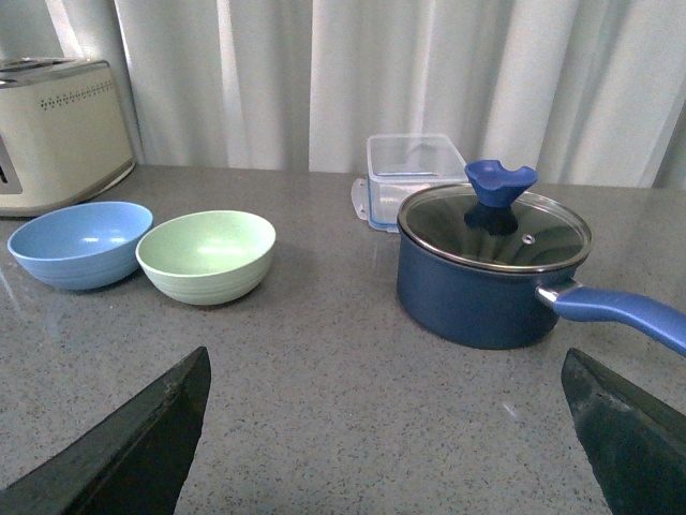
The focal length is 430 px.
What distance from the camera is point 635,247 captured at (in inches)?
21.32

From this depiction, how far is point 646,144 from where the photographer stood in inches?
27.47

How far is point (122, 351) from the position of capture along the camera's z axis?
0.372 m

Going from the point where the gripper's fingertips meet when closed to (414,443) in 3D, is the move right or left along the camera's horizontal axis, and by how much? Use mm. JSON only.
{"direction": "right", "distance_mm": 41}

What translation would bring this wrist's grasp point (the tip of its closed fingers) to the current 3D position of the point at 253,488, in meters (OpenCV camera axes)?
(-0.065, 0.119, 0.166)

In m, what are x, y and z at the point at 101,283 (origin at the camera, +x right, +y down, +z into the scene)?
(-0.247, 0.021, 0.432)

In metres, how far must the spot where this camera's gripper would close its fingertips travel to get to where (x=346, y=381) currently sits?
0.254

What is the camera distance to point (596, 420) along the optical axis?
8.8 centimetres

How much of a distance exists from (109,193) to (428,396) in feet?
1.978

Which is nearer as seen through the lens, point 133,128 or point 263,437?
point 263,437

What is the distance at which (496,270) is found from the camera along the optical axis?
32.8cm

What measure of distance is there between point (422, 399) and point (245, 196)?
45.7 centimetres

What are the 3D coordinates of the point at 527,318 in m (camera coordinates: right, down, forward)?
(0.153, 0.046, 0.353)

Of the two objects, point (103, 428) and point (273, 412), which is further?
point (273, 412)

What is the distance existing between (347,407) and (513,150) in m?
0.564

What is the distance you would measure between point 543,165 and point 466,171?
0.450 meters

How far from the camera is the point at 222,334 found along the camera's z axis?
1.286 ft

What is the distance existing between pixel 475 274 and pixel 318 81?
47.7 centimetres

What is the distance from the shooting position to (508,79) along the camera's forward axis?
0.664 m

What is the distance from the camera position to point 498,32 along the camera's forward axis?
2.143 feet

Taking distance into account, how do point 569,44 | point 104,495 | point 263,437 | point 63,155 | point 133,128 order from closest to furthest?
point 104,495, point 263,437, point 63,155, point 569,44, point 133,128

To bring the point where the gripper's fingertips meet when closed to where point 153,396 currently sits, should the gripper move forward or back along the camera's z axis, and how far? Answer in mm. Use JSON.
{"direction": "back", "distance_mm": 21}

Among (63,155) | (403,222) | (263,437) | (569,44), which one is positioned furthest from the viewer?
(569,44)

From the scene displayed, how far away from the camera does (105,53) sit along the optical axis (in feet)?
2.269

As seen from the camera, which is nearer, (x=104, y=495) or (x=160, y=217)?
(x=104, y=495)

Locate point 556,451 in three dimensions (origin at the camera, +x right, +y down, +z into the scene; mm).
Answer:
(146, 129, 290)

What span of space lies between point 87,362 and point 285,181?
44.6cm
